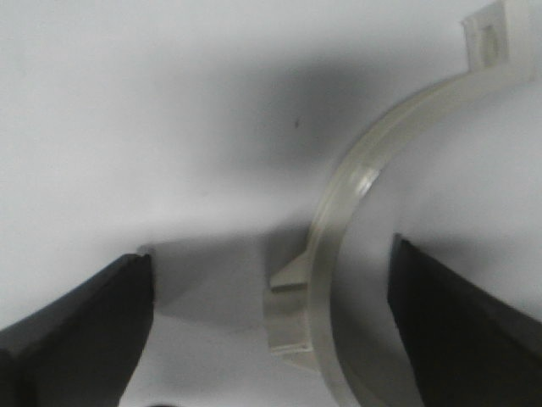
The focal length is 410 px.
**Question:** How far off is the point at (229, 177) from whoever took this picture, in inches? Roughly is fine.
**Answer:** That's 5 inches.

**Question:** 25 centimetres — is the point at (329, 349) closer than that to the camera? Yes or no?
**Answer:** Yes

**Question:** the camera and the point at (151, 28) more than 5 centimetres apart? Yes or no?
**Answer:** Yes

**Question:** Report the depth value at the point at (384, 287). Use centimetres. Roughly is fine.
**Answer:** Its depth is about 13 centimetres.

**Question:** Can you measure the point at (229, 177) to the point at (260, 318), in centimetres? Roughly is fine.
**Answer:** Somewhere around 4 centimetres.

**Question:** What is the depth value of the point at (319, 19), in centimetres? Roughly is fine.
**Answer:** The camera is 12 centimetres from the point at (319, 19).

